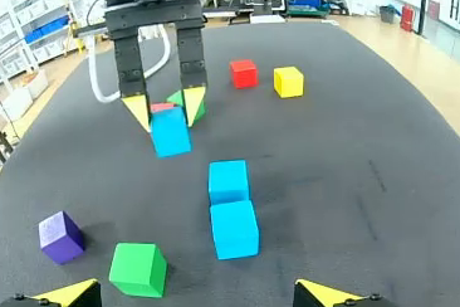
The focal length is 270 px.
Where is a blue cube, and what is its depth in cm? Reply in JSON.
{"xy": [236, 234], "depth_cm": 17.2}
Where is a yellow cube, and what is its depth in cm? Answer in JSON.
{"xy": [289, 81], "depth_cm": 30.2}
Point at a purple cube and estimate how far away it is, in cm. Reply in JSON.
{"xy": [60, 234], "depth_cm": 19.1}
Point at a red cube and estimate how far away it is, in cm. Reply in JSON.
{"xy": [244, 71], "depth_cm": 33.1}
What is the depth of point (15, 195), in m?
0.28
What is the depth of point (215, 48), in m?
0.47
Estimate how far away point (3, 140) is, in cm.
114.7
